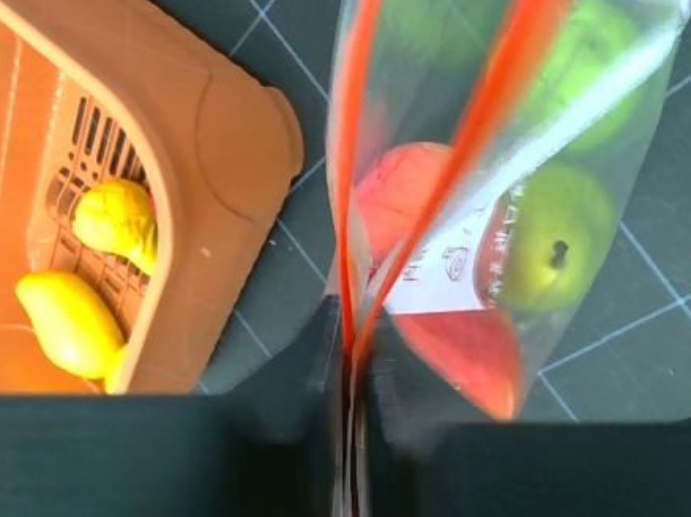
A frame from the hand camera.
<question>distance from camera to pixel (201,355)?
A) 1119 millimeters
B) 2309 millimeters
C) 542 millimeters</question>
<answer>C)</answer>
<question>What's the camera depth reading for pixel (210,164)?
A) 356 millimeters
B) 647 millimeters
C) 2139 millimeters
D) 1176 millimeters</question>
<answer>A)</answer>
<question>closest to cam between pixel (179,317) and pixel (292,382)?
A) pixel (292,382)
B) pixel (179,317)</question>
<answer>A)</answer>
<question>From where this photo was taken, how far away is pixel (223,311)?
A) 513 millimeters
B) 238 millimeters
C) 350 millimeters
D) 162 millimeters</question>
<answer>A)</answer>
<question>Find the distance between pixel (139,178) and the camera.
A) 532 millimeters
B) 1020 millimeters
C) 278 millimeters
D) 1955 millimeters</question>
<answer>A)</answer>
